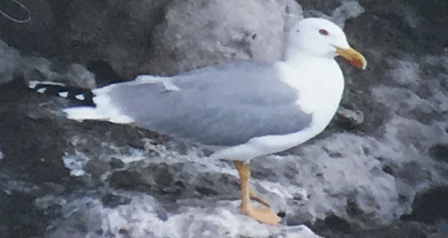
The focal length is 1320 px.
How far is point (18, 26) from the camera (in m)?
2.501
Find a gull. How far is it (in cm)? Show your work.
Position in the image: (239, 103)
Endpoints: (67, 116), (364, 68)
Apparent size = √((364 − 67)² + (116 − 68)²) = 301 px
Physical size ≈ 50.0 cm
Distance from the camera = focal length × physical size ÷ apparent size = 1320 × 50.0 ÷ 301 = 219.3 cm
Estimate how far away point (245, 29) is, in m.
2.398
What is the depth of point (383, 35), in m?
2.525
